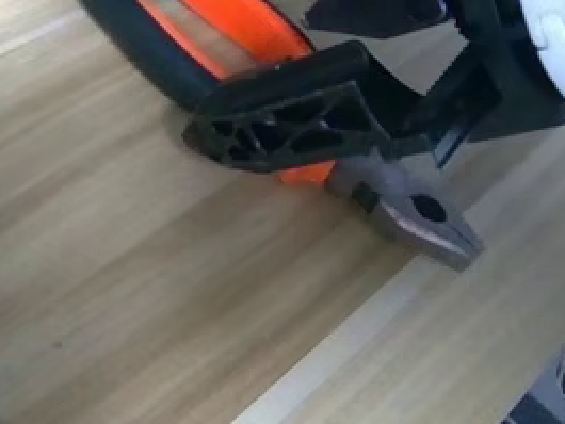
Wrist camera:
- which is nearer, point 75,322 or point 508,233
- Point 75,322.
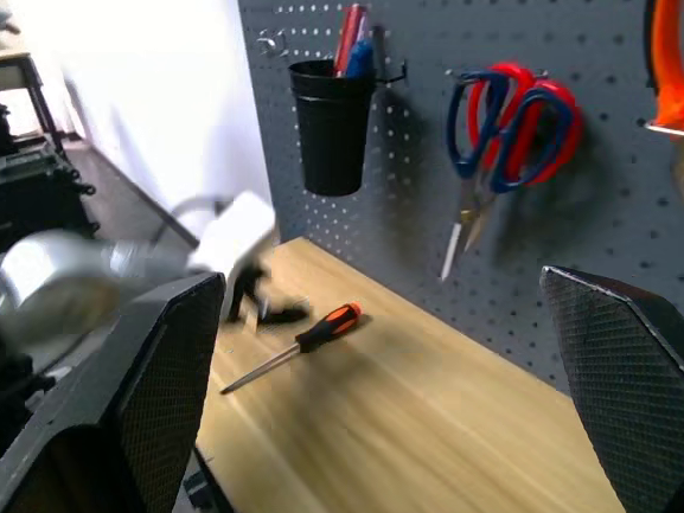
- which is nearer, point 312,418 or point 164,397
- Point 164,397.
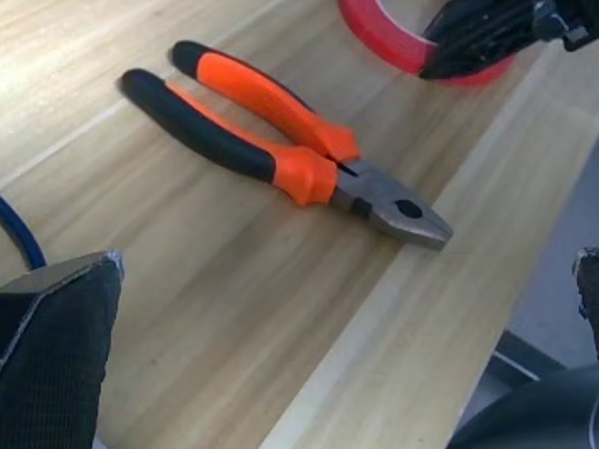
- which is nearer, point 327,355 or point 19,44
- Point 327,355.
